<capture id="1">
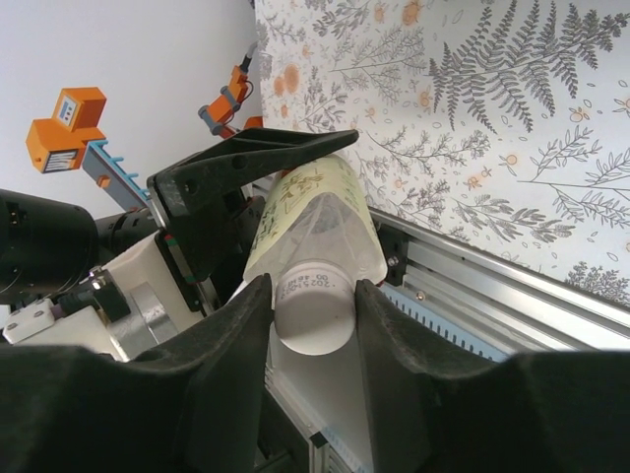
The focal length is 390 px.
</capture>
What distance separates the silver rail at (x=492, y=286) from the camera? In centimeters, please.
36.6 cm.

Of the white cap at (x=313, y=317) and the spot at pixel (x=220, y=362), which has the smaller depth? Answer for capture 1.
The spot at pixel (x=220, y=362).

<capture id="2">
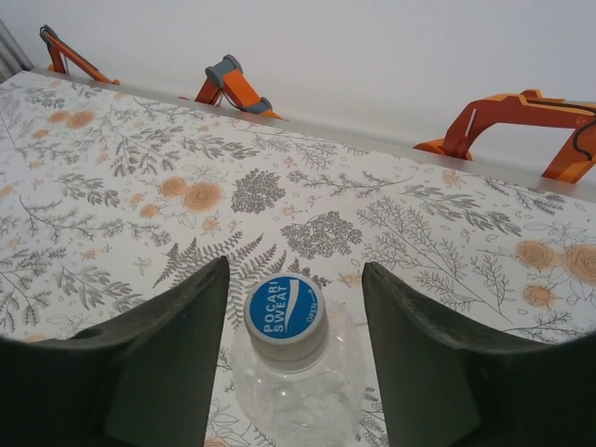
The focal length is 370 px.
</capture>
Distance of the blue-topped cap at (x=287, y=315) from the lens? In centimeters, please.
12.5 cm.

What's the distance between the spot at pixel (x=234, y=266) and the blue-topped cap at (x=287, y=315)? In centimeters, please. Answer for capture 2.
21.6 cm.

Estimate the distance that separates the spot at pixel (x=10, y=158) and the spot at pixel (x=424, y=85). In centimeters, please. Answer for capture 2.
51.9 cm.

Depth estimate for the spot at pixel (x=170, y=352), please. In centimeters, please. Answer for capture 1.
7.5 cm.

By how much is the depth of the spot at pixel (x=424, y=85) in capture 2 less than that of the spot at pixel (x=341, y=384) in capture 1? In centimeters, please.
30.1 cm.

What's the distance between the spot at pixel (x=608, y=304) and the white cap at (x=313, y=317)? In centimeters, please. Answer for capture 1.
27.0 cm.

